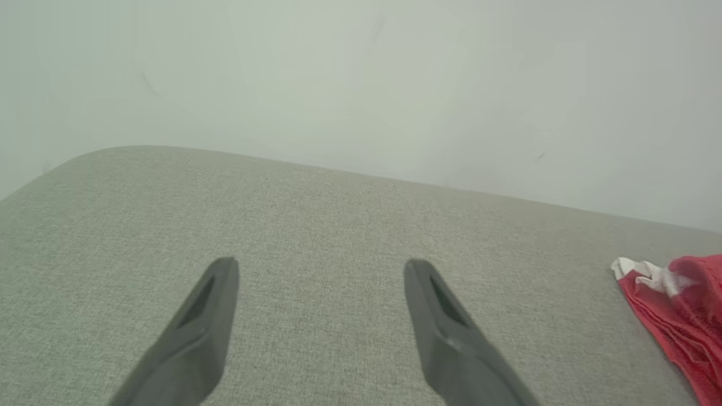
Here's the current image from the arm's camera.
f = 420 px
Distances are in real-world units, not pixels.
Find the distance between the spot at pixel (x=35, y=29) and the spot at pixel (x=230, y=277).
About 26.5 inches

Let me know the depth of the spot at pixel (x=615, y=101).
About 23.6 inches

Taking depth into account, what's the distance between the spot at pixel (x=615, y=101) and the spot at pixel (x=595, y=84)?
About 1.5 inches

The spot at pixel (x=230, y=277) nearer to the lens than the spot at pixel (x=637, y=160)? Write 1 for yes and 0 for no.
1

distance camera the spot at pixel (x=207, y=241)
About 11.4 inches

What's the distance to the spot at pixel (x=35, y=29) from the camera position?
About 21.3 inches

Determine whether the spot at pixel (x=2, y=135) is located at a distance greater than 60 inches from the camera. Write 1 for yes and 0 for no.
0

